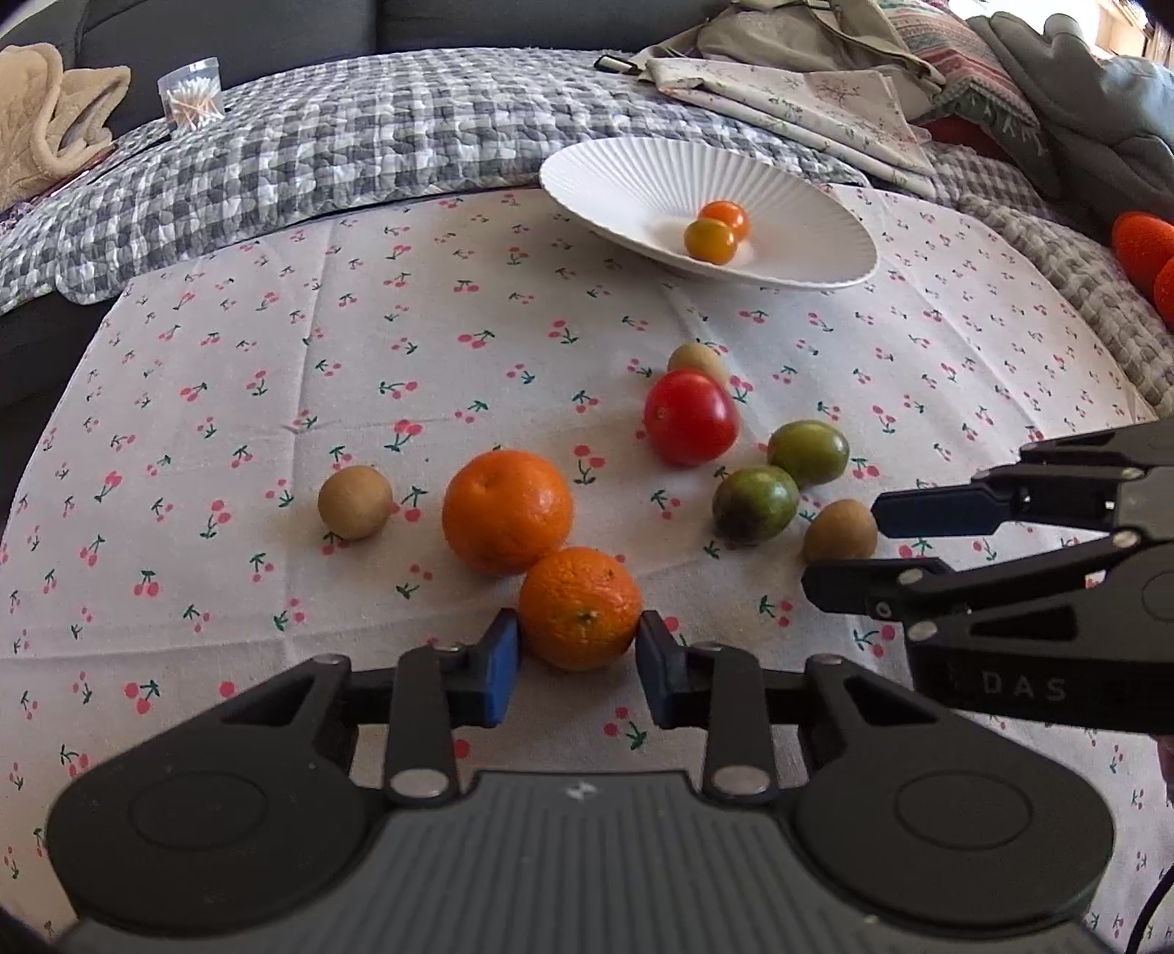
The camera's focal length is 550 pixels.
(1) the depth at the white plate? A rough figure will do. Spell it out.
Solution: thirty-three centimetres
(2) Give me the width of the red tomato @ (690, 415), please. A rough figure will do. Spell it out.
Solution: four centimetres
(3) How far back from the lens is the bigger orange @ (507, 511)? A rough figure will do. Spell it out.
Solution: sixteen centimetres
